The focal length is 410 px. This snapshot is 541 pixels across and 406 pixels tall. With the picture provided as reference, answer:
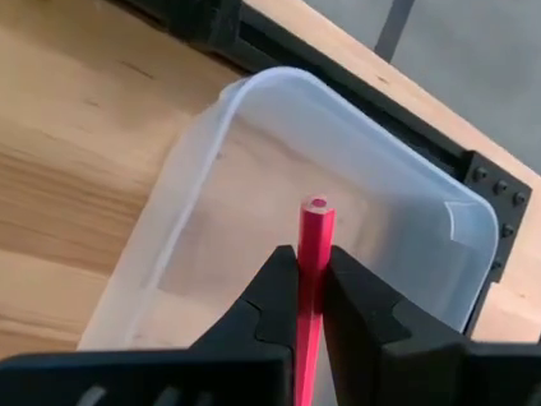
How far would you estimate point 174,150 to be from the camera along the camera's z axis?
170 mm

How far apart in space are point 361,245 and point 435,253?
0.037 meters

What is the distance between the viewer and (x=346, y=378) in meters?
0.074

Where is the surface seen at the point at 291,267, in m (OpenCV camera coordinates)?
(0.005, 0.014, 0.091)

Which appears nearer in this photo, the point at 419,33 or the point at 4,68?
the point at 4,68

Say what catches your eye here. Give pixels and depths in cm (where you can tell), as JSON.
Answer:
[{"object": "bright pink pencil", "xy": [313, 250], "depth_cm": 9.3}, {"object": "clear bin", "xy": [393, 180]}]

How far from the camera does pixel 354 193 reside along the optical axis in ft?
0.698

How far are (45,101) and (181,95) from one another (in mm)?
51

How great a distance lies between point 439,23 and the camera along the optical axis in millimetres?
1251

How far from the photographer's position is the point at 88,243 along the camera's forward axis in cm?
16.4

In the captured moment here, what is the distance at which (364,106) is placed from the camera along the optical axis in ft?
0.629

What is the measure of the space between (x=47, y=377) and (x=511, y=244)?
260mm

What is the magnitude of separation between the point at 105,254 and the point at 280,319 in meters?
0.121

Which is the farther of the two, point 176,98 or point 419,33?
point 419,33

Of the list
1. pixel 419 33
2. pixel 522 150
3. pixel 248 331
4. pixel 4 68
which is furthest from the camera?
pixel 522 150

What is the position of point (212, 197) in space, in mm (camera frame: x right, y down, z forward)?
(-25, -3, 180)

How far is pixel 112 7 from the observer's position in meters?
0.155

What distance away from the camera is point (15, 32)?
142mm
